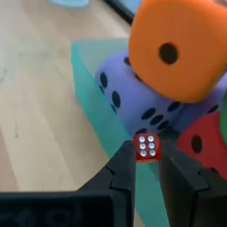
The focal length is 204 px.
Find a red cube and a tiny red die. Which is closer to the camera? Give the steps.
Red cube: pixel (219, 157), depth ≈ 15.9 cm
Tiny red die: pixel (147, 147), depth ≈ 10.2 cm
Compare the depths: 10.2 < 15.9
Answer: tiny red die
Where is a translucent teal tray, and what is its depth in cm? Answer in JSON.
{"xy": [106, 120], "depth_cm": 19.9}
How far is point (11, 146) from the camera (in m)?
0.203
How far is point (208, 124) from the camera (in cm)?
17.7
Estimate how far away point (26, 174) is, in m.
0.189
